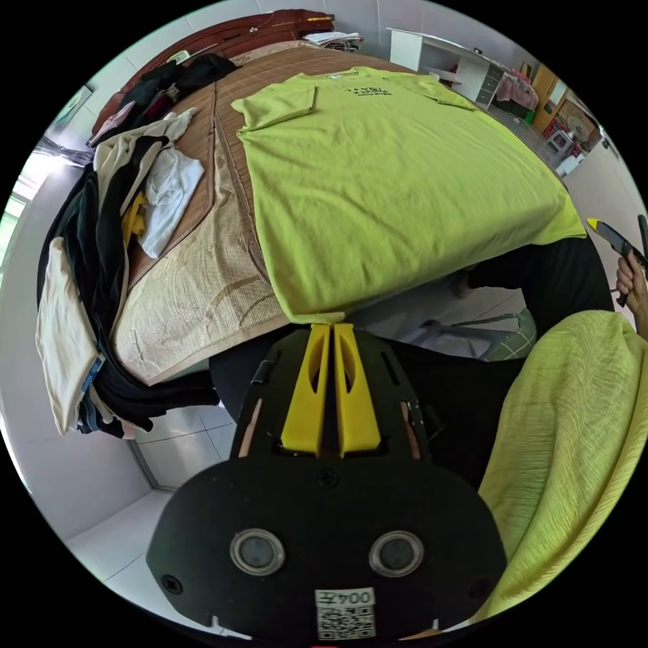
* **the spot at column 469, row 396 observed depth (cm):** 13.5
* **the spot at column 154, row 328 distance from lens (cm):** 18.4
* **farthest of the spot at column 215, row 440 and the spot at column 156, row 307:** spot at column 215, row 440
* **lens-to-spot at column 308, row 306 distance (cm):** 17.1
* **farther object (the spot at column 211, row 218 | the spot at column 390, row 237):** spot at column 211, row 218
